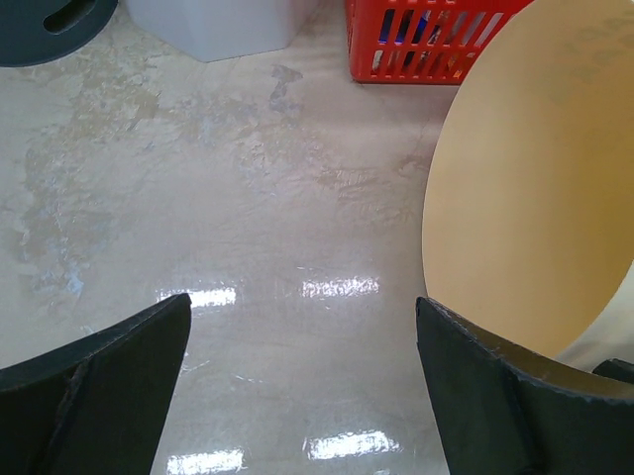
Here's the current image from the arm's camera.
### In this image, how far are the gripper's fingertips from the large container near (212, 30)? Report lengths in centimeters. A rough figure will do. Number only.
32

### The red basket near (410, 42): nearer than 50cm to the end effector's fingertips? (Y/N)
Y

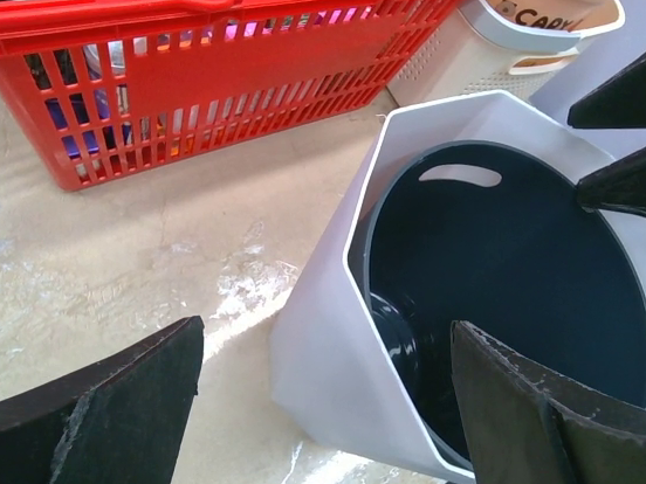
### In this image, how far are the gripper's fingertips from the red basket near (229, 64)? Report lengths in centimeters. A rough figure will do. Number only.
29

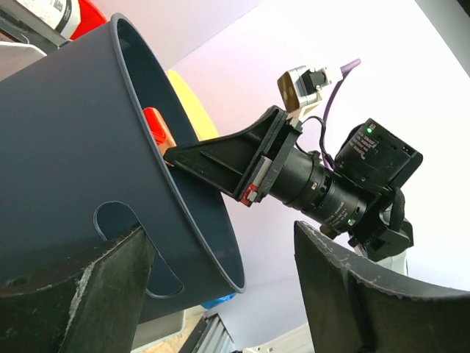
### In this image, how far are the gripper's fingertips from the large container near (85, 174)? Report lengths in centimeters. A rough figure will do. Number only.
7

